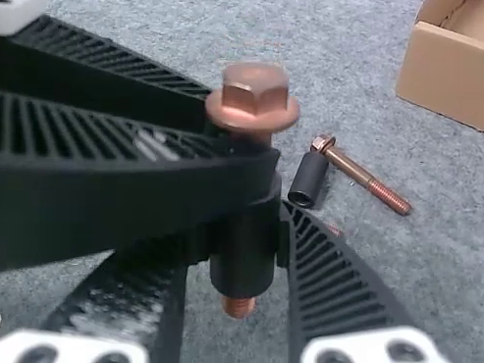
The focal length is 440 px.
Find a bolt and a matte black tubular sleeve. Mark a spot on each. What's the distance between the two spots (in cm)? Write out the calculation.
Bolt: pixel (322, 142), depth ≈ 29.8 cm
Matte black tubular sleeve: pixel (307, 183), depth ≈ 27.5 cm
Offset across the image ≈ 2.8 cm
Depth offset = 29.8 - 27.5 = 2.3 cm
Straight-line distance = √(offset across the image² + depth offset²) = √(2.8² + 2.3²) = 3.6 cm
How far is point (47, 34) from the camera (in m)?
0.104
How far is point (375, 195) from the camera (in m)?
0.284
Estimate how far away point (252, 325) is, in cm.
23.4
